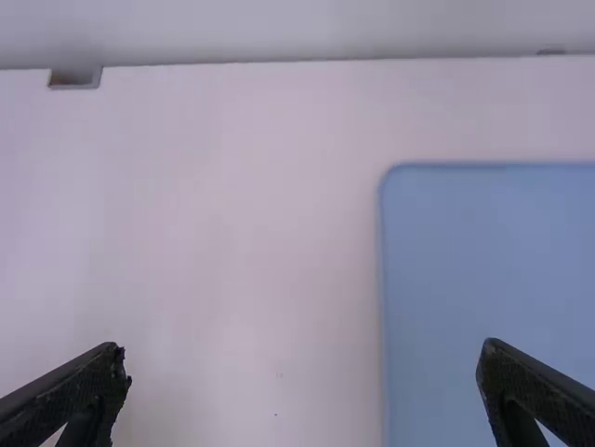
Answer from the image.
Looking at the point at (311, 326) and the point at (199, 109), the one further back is the point at (199, 109).
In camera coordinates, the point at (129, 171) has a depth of 0.401 metres.
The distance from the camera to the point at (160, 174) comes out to 0.398 metres.
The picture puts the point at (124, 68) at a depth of 0.445 metres.
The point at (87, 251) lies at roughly 0.375 metres from the camera.
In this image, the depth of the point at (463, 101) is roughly 0.408 metres.
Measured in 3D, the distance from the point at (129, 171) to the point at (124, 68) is 0.144 metres.
